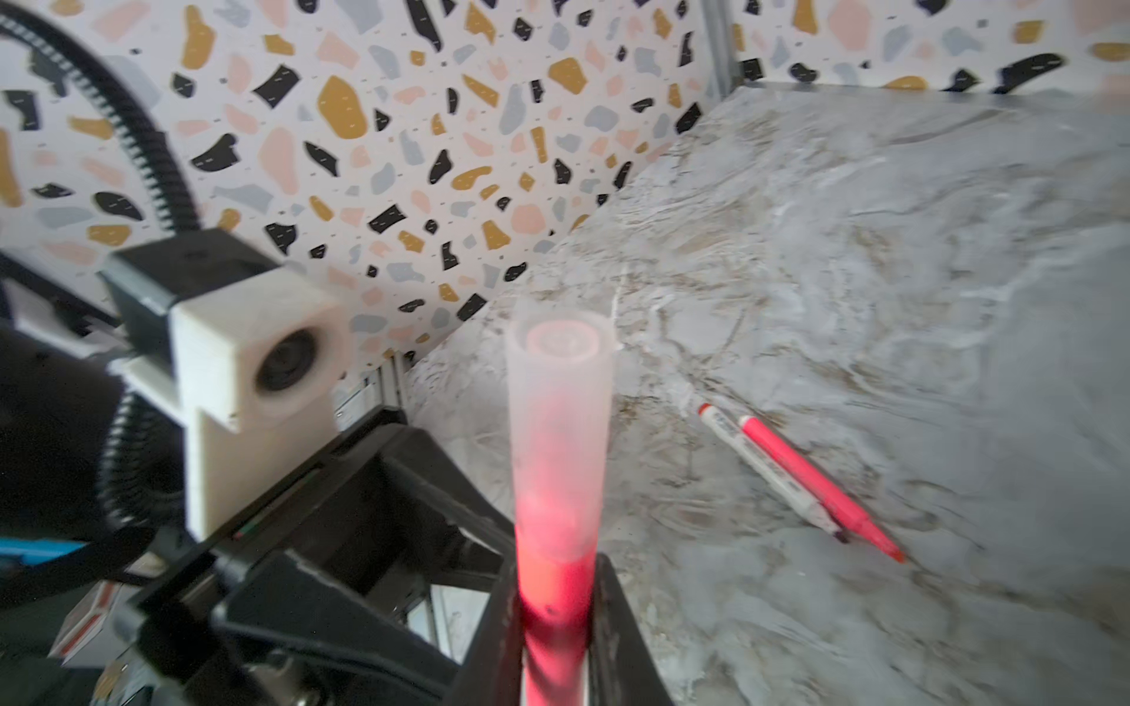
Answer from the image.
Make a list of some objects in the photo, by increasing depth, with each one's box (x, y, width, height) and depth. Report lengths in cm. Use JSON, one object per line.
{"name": "pink marker pen", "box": [739, 415, 167, 148], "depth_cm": 25.4}
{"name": "white marker pen", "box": [699, 404, 148, 138], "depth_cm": 27.0}

